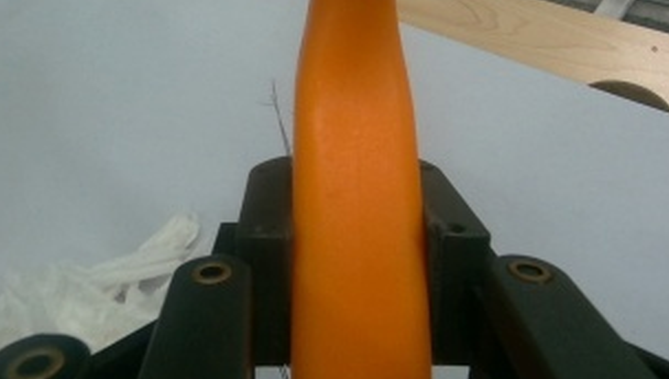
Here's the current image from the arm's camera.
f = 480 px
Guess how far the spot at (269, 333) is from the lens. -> 80 millimetres
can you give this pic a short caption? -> orange object held in a black gripper
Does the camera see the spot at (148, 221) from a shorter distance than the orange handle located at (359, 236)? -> No
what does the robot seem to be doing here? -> it seems to be gripping a smooth orange object over a pale surface.
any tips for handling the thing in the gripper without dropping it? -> keep the jaws closed firmly on both sides and move it slowly so it doesn't slip.
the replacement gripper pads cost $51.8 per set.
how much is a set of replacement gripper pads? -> $51.8 per set
